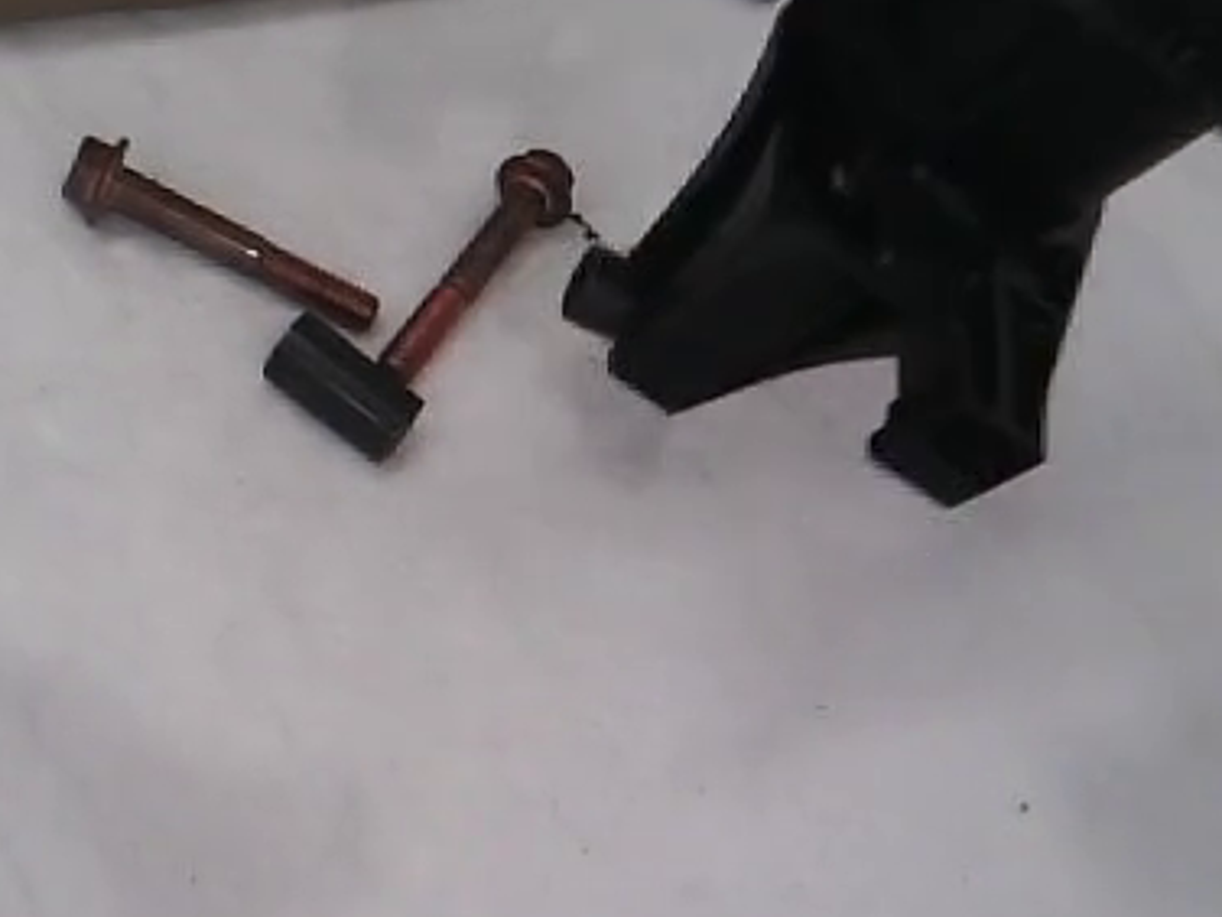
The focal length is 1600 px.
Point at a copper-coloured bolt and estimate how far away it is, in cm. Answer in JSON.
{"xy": [105, 186], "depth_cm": 37.0}
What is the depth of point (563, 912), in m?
0.362
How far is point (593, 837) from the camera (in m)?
0.370
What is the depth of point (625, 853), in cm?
37.2
